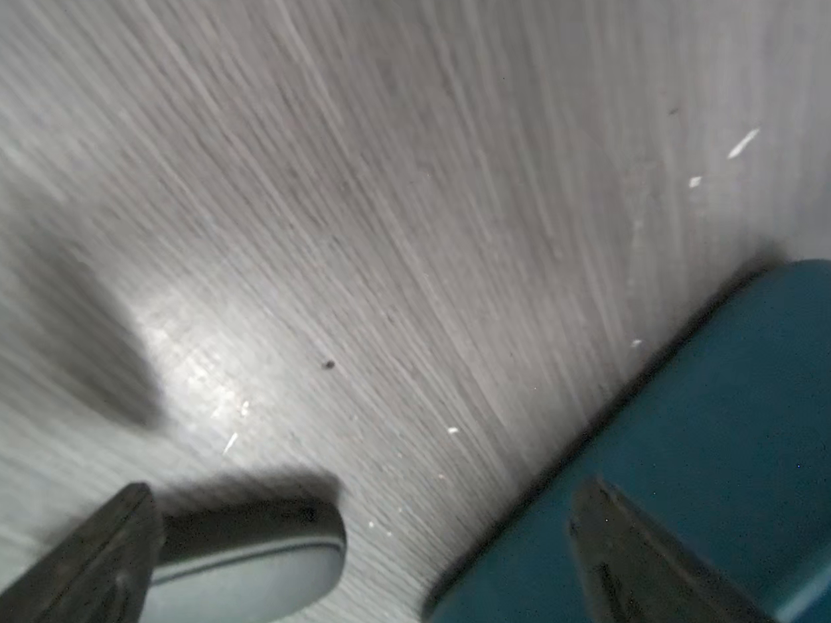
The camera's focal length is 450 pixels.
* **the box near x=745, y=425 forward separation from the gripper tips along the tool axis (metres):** 0.04
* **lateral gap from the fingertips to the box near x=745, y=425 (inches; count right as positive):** 5
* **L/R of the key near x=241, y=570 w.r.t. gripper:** left
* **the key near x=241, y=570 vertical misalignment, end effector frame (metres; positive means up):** -0.03
